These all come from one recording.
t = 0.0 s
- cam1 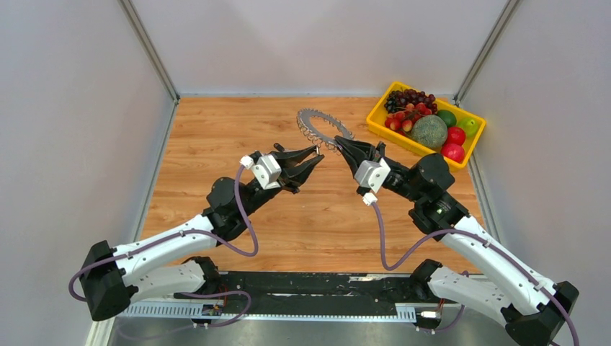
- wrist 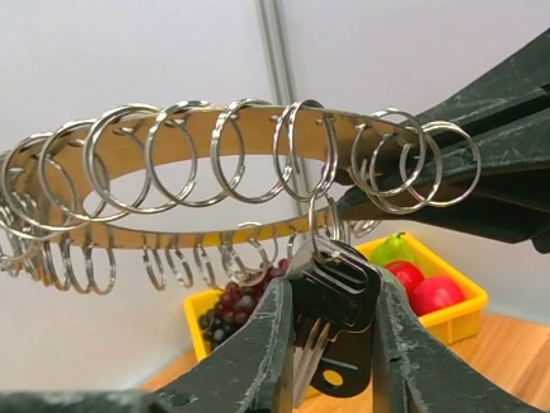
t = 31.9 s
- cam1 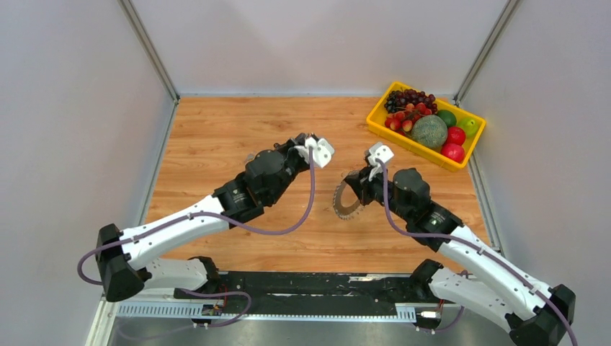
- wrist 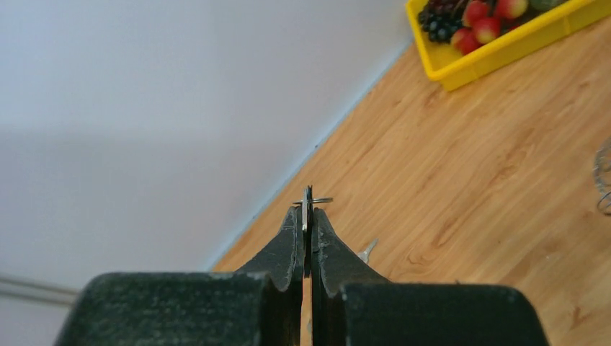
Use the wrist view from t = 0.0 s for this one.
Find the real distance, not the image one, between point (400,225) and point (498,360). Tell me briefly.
29.5 cm
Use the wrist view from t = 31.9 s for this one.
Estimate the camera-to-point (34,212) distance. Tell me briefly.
I'd say 54.6 cm.
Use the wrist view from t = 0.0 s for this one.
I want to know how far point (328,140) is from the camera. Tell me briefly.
The camera is 13.5 cm from point (328,140).
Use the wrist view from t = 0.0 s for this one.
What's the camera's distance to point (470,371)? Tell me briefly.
Roughly 8.4 cm.
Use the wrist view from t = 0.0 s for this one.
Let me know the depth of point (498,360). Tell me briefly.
Maybe 65.3 cm.
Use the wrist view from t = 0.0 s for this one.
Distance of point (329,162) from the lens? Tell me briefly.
Approximately 14.1 cm.
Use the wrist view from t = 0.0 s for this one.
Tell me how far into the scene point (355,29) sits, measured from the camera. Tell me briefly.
The camera is 81.1 cm from point (355,29).
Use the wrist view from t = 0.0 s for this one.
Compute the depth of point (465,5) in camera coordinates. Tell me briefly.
Estimated at 68.9 cm.
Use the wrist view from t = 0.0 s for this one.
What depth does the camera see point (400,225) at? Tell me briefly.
Point (400,225) sits about 88.9 cm away.
